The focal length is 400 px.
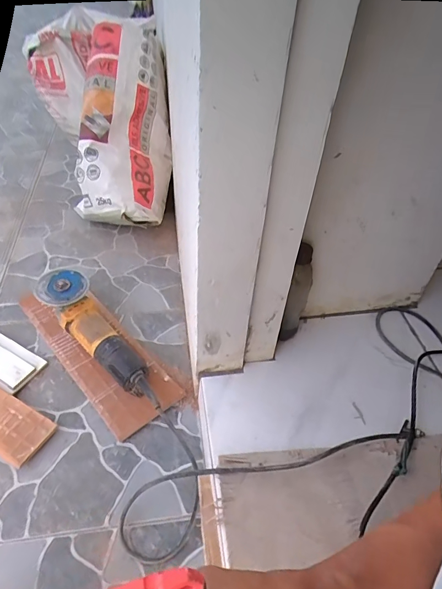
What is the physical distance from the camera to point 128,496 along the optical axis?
58.4cm

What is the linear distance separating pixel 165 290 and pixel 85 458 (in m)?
0.385

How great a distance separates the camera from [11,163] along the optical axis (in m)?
1.240

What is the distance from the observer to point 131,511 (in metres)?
0.571

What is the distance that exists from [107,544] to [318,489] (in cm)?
29.3

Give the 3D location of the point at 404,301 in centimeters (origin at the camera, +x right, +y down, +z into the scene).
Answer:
(35.2, 1.3, 76.9)

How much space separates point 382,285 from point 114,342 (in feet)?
1.602

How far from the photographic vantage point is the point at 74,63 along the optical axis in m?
1.072

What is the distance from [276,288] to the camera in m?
0.556

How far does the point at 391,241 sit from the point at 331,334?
7.32 inches

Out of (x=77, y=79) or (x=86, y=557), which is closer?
(x=86, y=557)

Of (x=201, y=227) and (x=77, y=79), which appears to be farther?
(x=77, y=79)

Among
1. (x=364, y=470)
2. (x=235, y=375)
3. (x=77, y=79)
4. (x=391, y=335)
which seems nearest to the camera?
(x=364, y=470)

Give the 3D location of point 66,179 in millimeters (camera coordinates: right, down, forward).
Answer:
(-462, -344, 1204)

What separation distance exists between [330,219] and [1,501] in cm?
62.8

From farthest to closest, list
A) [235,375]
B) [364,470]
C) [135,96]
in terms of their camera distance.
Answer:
[135,96] → [235,375] → [364,470]

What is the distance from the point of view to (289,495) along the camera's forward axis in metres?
0.518

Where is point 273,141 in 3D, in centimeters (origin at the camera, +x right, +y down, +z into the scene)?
(5.3, -15.4, 40.5)

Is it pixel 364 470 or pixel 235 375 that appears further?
pixel 235 375

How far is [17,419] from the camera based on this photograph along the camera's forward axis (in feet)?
2.106

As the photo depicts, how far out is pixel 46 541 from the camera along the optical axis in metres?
0.541

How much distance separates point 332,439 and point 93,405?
389mm

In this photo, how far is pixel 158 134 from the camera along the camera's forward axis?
100.9cm
